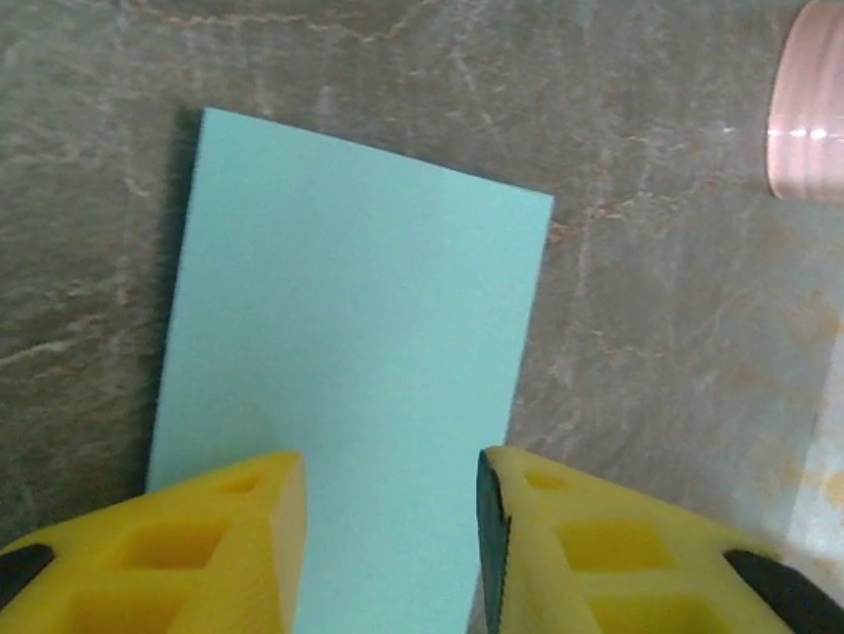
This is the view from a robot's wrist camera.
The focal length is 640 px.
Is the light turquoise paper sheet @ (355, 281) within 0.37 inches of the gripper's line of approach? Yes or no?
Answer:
no
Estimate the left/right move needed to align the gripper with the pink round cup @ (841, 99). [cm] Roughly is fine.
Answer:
Best guess: 18 centimeters to the right.
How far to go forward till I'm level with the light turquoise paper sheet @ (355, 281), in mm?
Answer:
Approx. 26 millimeters.
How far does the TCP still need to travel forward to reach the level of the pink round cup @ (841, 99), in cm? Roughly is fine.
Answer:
19 centimeters from the fingertips.
